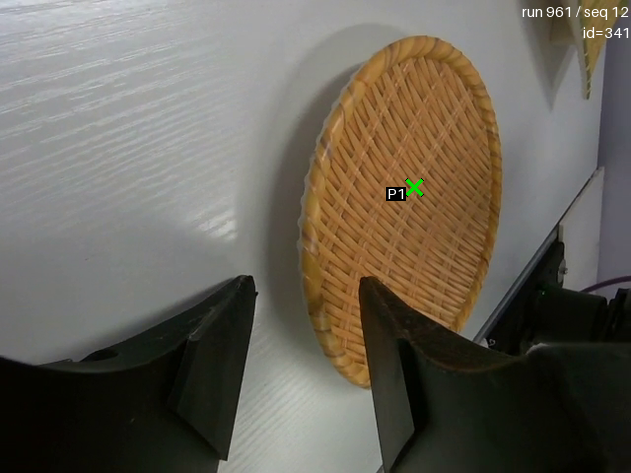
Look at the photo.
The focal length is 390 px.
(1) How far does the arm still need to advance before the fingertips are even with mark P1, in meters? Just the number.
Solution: 0.068
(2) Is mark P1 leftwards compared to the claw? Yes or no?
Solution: No
